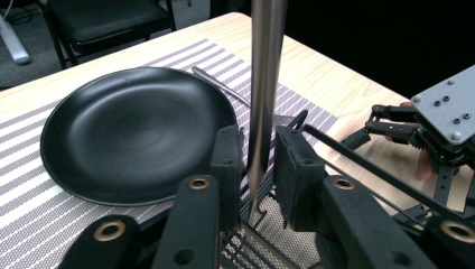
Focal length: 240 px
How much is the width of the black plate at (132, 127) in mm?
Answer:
204mm
